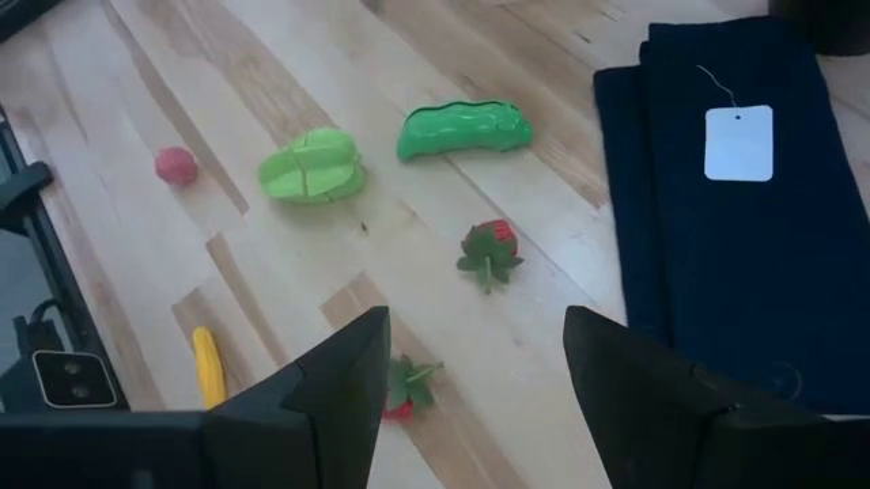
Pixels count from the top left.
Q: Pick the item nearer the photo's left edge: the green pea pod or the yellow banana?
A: the yellow banana
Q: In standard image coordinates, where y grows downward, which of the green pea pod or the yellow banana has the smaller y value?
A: the green pea pod
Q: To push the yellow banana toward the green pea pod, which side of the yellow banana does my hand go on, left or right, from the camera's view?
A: left
